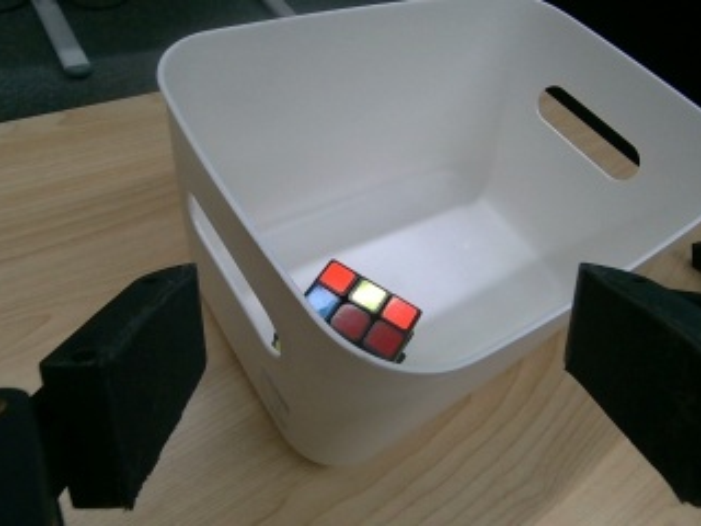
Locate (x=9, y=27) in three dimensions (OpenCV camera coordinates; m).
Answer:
(-1.013, -0.701, 1.380)

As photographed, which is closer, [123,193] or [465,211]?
[123,193]

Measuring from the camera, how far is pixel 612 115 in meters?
0.296

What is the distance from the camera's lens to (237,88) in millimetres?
236

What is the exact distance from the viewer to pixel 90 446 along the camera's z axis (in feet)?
0.214

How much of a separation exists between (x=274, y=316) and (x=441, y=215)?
24.0cm

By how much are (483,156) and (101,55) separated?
1.421 m

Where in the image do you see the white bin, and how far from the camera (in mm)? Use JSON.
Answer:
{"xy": [423, 99], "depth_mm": 333}

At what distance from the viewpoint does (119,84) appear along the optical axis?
1.332 meters

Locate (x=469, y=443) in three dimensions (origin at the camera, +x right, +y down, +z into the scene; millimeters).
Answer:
(70, 106, 280)

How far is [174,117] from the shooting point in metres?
0.175

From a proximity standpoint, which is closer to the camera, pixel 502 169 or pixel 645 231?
pixel 645 231

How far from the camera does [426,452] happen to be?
271 millimetres

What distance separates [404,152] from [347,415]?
241 millimetres

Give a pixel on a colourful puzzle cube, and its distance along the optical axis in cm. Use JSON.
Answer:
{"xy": [364, 307], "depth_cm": 24.4}

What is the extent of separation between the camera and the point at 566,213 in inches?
13.48

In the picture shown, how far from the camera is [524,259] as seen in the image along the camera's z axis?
36.8 centimetres

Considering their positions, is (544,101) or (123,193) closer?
(123,193)

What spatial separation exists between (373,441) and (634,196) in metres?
0.228
